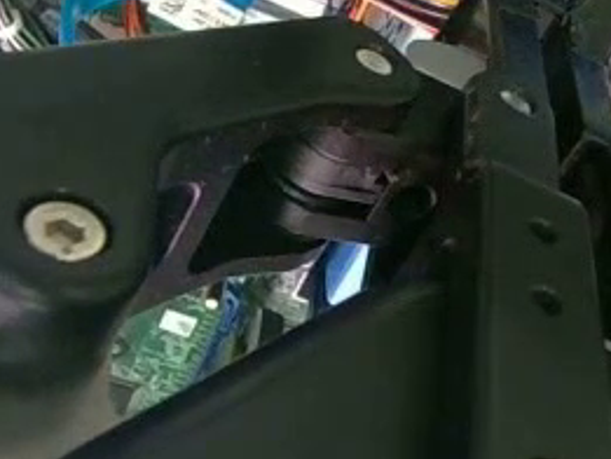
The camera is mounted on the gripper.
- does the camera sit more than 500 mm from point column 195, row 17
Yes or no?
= no
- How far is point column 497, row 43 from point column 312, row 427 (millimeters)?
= 73
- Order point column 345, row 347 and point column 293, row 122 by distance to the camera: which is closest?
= point column 345, row 347
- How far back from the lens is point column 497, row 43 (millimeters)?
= 127
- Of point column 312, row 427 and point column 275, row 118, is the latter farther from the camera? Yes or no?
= yes
